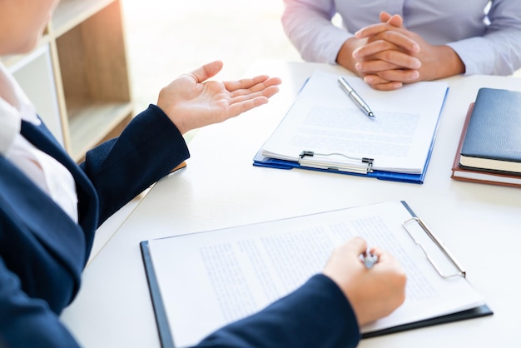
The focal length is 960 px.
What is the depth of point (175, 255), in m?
1.074
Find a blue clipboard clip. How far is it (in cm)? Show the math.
Position in the image: (335, 162)
Endpoints: (299, 158), (372, 166)
Size in the image = √((372 − 299)² + (166 − 158)²) = 73 px
Real size ≈ 9.5 cm
Distance = focal length × real size / size in the image = 960 × 9.5 / 73 = 124.9 cm
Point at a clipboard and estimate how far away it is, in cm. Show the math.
Position in the image: (353, 132)
Endpoints: (263, 144), (438, 124)
Size in the image = √((438 − 263)² + (144 − 124)²) = 176 px
Real size ≈ 23.7 cm
Distance = focal length × real size / size in the image = 960 × 23.7 / 176 = 129.3 cm
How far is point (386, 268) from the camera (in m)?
0.994
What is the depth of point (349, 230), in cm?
110.0
